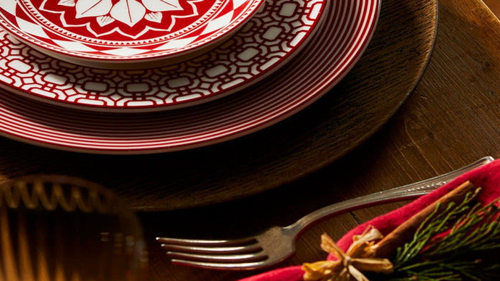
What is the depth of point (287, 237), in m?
0.984
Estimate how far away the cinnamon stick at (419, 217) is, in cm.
96.4
